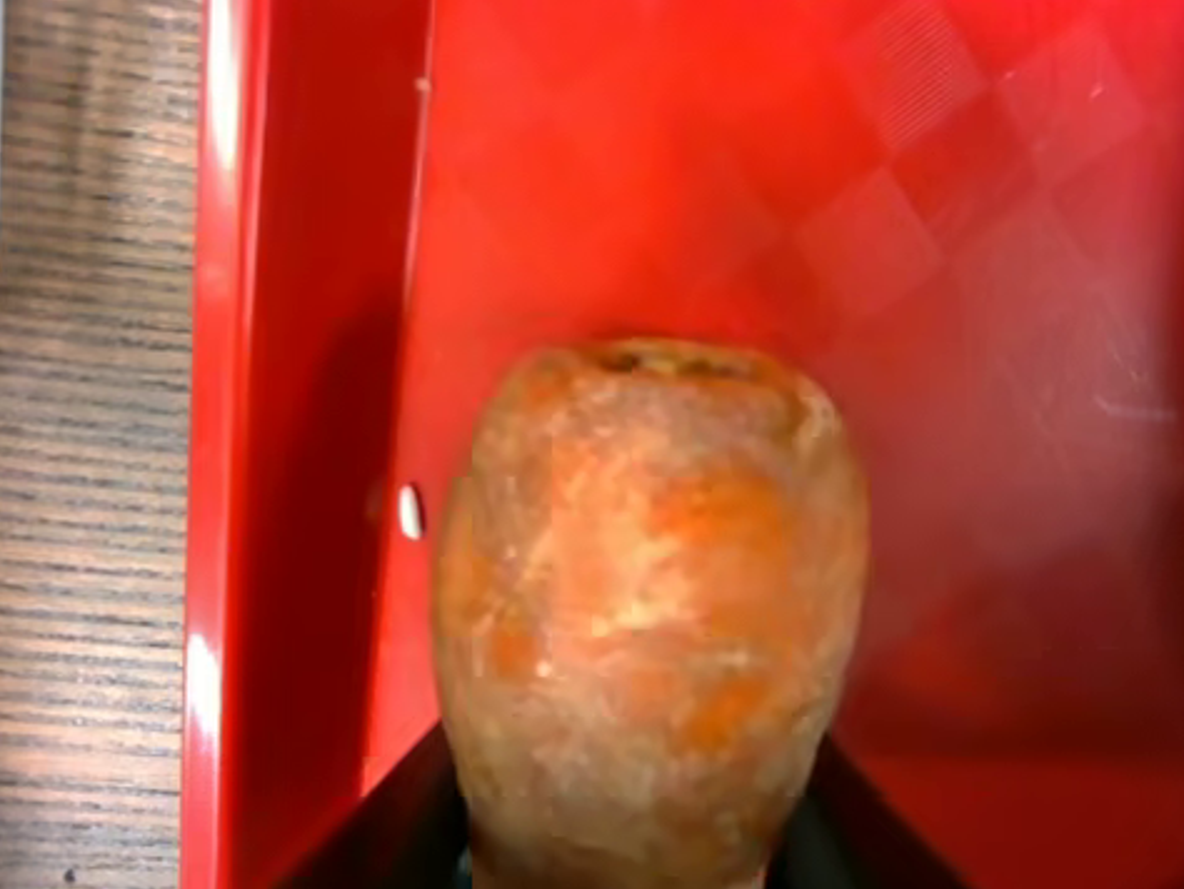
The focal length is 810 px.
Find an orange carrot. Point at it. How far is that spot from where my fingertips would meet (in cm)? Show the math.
Where the fingertips would meet: at (624, 736), depth ≈ 9.5 cm
Orange carrot: at (645, 610), depth ≈ 6.1 cm
Forward = object depth - fingertip depth = 6.1 - 9.5 = -3.4 cm
Right of the fingertips ≈ 0.2 cm
Down from the fingertips ≈ -2.2 cm
Straight-line distance = √(forward² + right² + down²) = √((-3.4)² + 0.2² + (-2.2)²) = 4.1 cm
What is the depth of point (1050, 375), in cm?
9.4
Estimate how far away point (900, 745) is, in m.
0.10
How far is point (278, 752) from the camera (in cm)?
8.7
